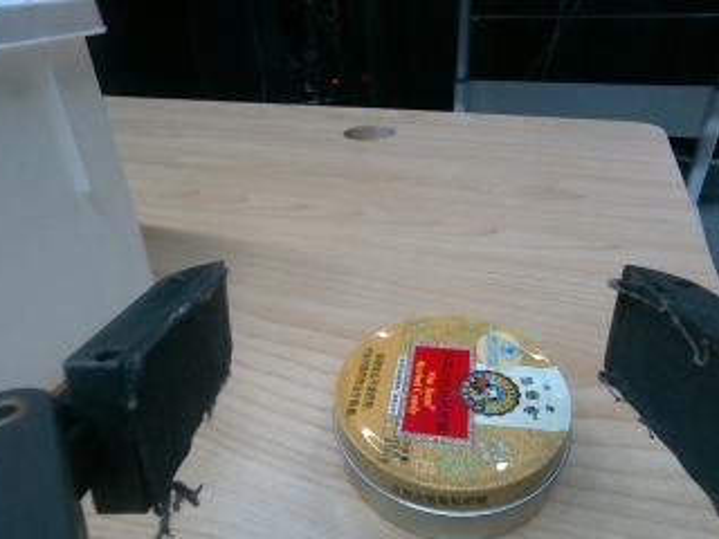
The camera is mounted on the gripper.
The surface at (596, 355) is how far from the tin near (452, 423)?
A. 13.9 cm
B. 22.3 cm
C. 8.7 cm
C

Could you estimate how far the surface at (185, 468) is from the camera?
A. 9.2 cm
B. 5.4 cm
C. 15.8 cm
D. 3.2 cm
C

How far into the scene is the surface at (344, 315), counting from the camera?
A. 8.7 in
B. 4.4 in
A

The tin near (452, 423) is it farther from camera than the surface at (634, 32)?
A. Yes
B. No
B

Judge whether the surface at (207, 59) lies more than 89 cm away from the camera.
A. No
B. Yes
B

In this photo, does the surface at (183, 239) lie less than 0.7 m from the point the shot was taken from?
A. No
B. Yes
B

